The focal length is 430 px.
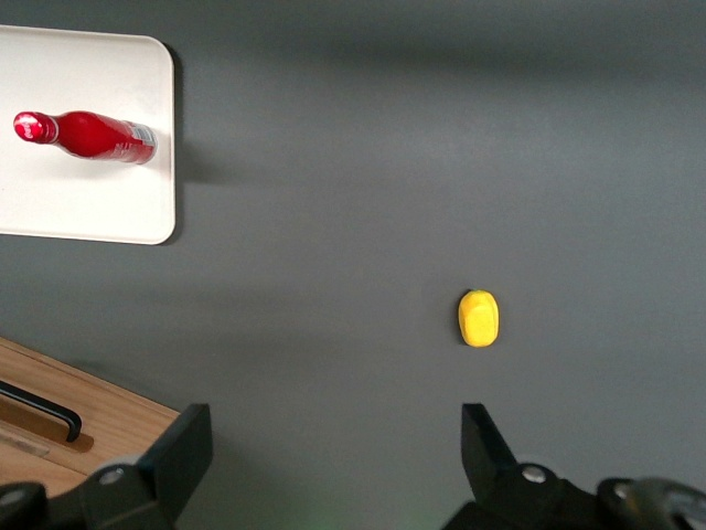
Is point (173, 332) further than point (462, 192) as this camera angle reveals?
Yes

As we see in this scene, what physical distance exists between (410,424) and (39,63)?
70.9cm

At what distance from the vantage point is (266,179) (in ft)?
1.87

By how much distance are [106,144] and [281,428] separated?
450 mm

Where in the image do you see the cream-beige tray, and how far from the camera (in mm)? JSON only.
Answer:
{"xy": [78, 199], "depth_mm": 580}

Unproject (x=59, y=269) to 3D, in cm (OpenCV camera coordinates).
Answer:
(-42.6, 0.6, 59.9)

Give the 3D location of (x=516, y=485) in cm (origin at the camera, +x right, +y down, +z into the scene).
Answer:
(3.4, 4.7, 9.1)

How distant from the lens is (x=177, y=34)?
0.54 meters

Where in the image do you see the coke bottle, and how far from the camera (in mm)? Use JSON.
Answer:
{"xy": [86, 135], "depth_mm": 437}

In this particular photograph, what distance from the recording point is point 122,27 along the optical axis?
538 mm

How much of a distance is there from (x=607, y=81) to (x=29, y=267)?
2.710 ft

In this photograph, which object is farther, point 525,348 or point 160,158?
point 525,348

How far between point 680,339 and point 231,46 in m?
0.74

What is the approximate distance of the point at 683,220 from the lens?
0.57 meters

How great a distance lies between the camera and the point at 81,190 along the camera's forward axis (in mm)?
578

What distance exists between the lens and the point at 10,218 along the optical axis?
58.7 cm

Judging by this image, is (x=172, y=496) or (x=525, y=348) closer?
(x=172, y=496)

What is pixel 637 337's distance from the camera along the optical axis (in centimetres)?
60.5

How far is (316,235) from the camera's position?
0.58m
